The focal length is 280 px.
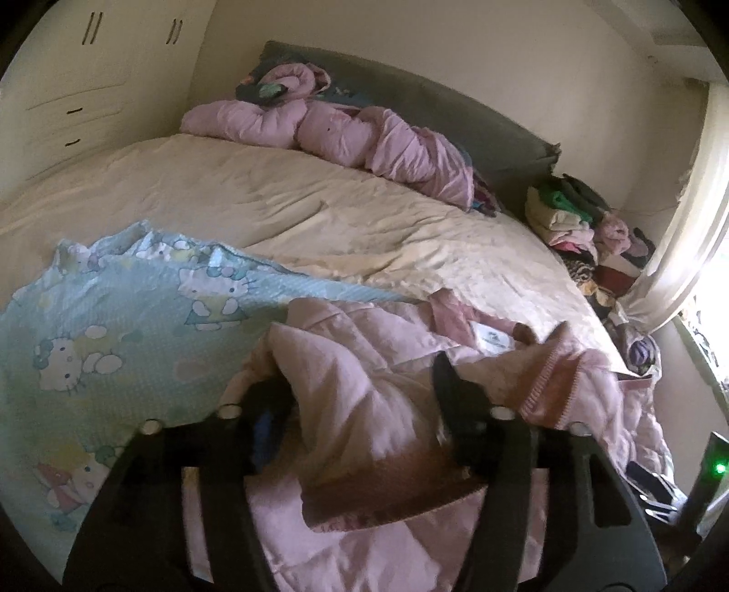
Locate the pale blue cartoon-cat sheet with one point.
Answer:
(114, 328)

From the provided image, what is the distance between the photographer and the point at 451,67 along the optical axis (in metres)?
1.388

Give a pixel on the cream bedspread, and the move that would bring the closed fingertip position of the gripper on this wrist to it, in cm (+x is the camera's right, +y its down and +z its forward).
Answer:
(319,214), offset (-9.9, -20.2, 47.8)

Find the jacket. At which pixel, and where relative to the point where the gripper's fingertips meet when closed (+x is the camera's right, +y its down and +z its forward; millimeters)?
(365, 396), offset (1, 7, -28)

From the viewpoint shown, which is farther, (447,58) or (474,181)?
(447,58)

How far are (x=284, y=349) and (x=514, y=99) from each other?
2190mm

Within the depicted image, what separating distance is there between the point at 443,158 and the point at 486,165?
742 mm

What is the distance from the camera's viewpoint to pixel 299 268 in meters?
0.415

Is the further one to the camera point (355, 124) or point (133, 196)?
point (355, 124)

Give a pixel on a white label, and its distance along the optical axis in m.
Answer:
(490, 339), 0.388 m

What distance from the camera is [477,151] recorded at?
150.4 centimetres

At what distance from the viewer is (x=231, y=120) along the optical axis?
91.2cm

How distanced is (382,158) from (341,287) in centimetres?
83.4

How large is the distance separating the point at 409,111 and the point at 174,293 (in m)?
1.662

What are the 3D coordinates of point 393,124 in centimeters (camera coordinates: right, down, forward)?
(11.8, -66.1, 98.0)

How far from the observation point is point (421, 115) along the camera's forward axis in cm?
144.6

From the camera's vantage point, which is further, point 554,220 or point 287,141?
point 554,220

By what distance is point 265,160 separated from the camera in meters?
0.859

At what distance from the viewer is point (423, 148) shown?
3.341 ft

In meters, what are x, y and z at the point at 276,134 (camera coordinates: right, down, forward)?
(-0.362, -0.645, 0.998)

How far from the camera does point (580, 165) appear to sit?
5.133ft
